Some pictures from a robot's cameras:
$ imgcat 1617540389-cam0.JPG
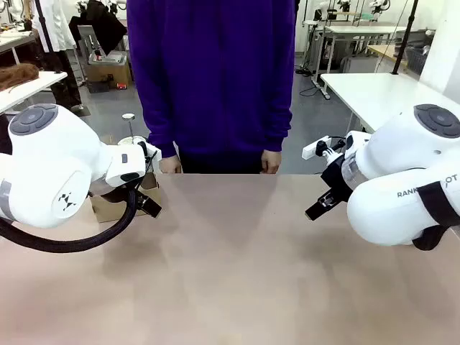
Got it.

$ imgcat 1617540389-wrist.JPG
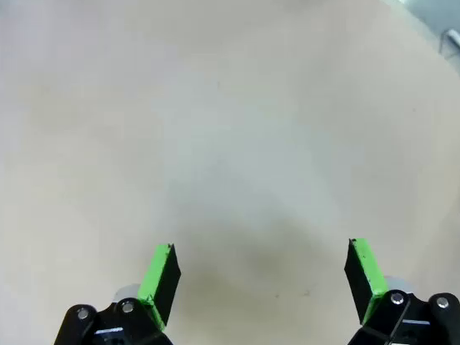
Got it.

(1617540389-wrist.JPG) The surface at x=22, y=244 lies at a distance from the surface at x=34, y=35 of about 209 mm.
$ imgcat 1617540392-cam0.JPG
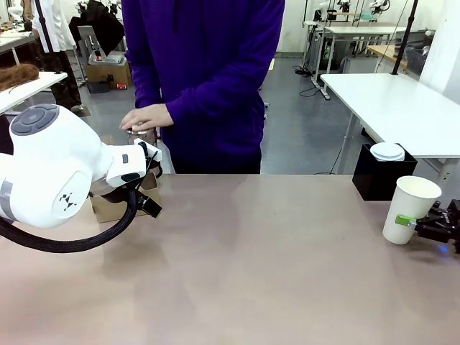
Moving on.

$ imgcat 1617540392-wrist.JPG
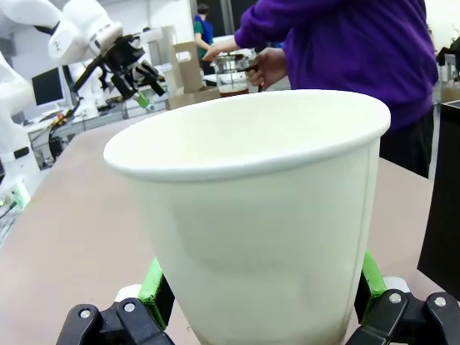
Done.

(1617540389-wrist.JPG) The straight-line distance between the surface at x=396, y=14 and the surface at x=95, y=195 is 364 mm.
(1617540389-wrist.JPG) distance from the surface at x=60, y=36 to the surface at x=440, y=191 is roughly 418 mm
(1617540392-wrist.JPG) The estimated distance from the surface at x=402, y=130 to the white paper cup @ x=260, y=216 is 548 mm.
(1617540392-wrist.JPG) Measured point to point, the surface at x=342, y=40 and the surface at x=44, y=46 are 6520 mm apart.
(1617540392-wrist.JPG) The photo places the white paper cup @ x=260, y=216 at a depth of 64 mm.
